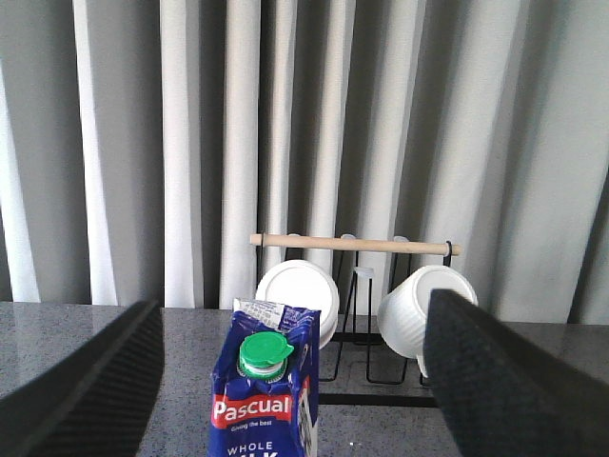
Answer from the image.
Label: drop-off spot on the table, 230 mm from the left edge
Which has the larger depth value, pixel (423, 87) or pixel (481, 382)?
pixel (423, 87)
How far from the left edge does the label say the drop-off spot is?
The label says the drop-off spot is 230 mm from the left edge.
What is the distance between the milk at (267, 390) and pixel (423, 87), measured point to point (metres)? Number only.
0.485
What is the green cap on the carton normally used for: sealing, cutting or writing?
Sealing
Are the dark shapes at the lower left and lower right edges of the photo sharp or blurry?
Blurry
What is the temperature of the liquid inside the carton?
Can't tell from the photo
